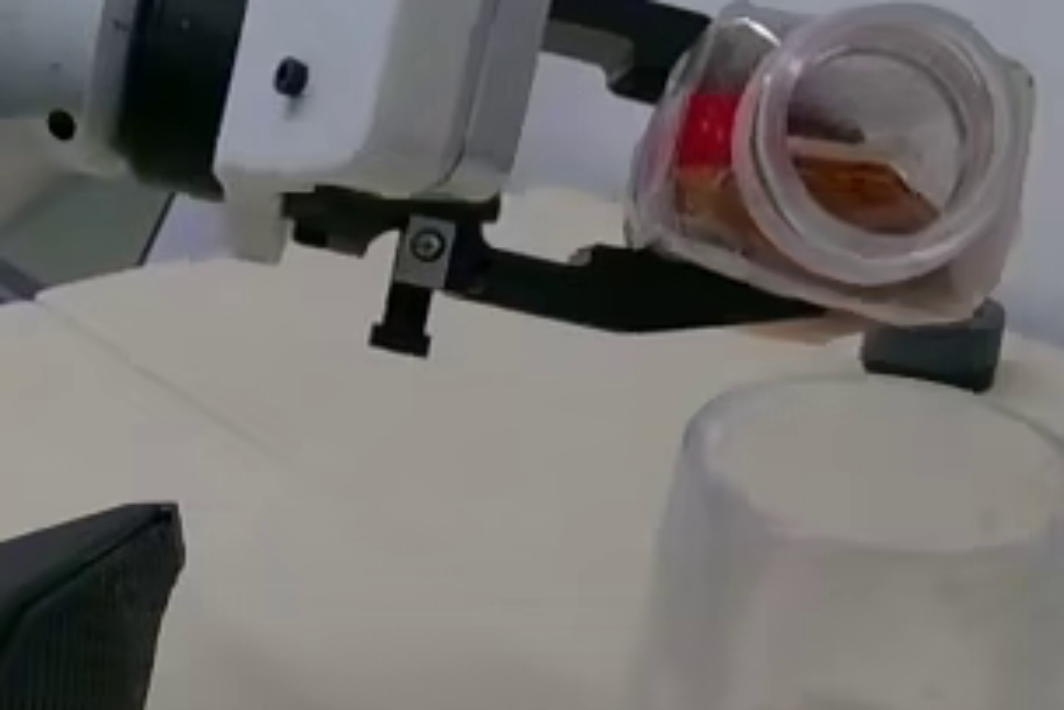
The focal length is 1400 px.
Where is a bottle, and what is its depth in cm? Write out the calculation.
Location: (831, 155)
Edge pixels: (667, 97), (1020, 198)
Span in the image = sqrt((1020 - 667)^2 + (198 - 97)^2) = 367 px
Real span: about 5.5 cm
Depth = focal length * real span / span in the image = 1400 * 5.5 / 367 = 21.0 cm
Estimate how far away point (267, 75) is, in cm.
21.7
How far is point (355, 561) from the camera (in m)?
0.50
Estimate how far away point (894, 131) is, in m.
0.20
